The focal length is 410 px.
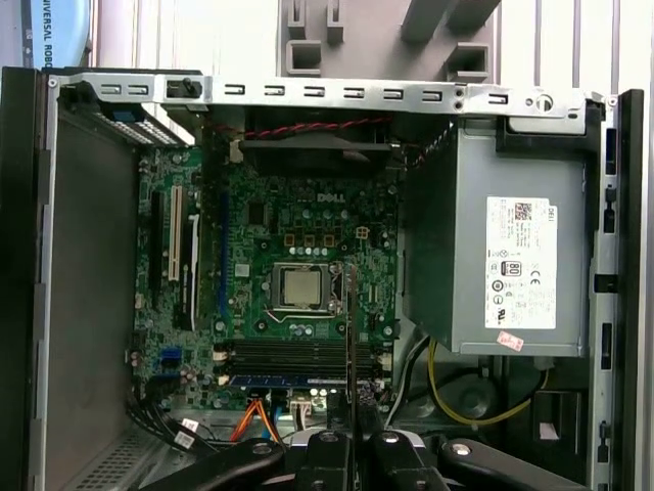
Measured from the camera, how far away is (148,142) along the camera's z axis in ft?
1.192

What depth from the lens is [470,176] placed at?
240 millimetres

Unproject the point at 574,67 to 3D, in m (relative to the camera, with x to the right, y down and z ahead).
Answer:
(0.246, -0.182, 0.396)

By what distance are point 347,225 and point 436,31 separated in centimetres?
20.9

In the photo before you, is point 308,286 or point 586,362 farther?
point 308,286

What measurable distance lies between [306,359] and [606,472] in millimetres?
231

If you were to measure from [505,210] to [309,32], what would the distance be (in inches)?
10.53

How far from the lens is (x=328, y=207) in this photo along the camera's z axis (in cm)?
38.0

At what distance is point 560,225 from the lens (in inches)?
9.42

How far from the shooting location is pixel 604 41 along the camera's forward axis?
1.301ft

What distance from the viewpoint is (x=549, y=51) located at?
396mm

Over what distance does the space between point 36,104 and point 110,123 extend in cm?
8.3

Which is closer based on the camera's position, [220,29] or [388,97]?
[388,97]

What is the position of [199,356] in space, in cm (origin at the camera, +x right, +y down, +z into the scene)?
(-11.7, 9.8, 37.6)

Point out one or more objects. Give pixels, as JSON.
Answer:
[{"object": "ram", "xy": [351, 338]}]

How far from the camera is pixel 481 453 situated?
105mm

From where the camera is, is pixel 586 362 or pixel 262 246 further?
pixel 262 246

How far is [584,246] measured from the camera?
23.8 cm
